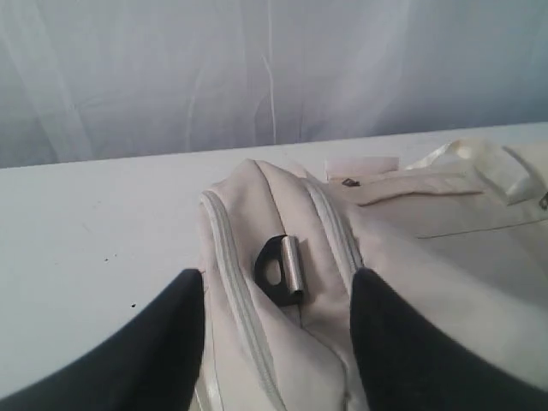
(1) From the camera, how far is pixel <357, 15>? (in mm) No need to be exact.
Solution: 647 mm.
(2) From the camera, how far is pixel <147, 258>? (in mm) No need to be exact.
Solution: 507 mm.
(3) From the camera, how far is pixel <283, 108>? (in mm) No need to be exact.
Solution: 734 mm.
